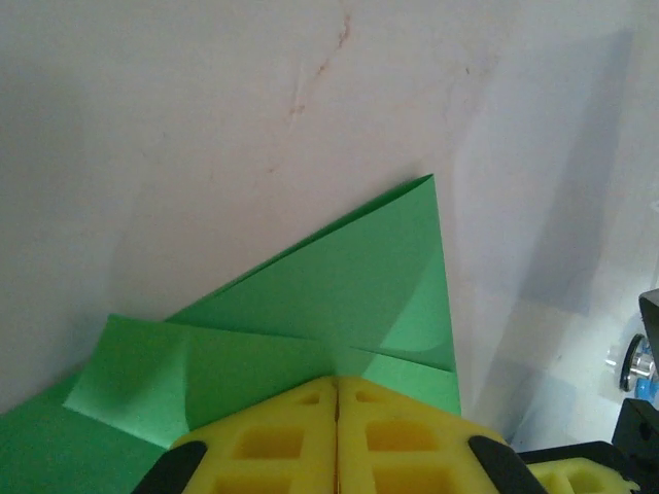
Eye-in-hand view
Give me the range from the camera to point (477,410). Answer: around 148 mm
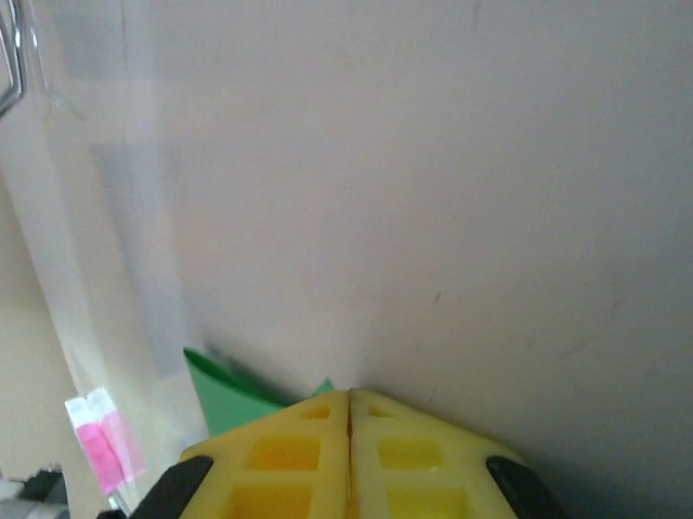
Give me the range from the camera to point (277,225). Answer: around 101 mm
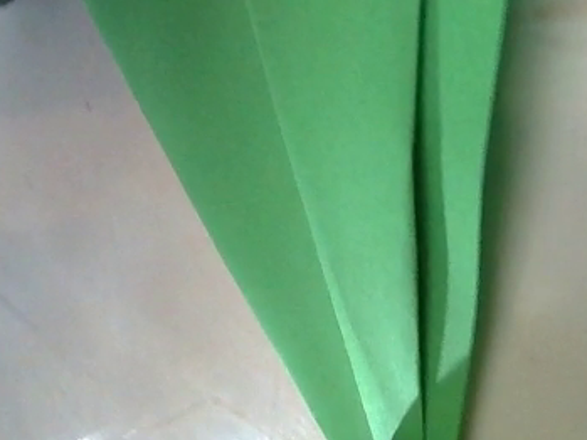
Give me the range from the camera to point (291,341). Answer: around 100 mm
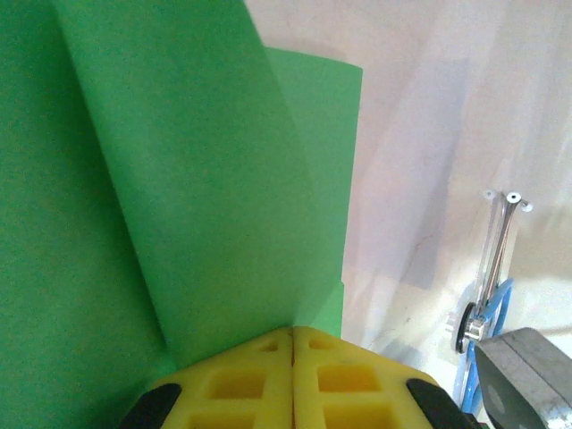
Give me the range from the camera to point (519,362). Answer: around 122 mm
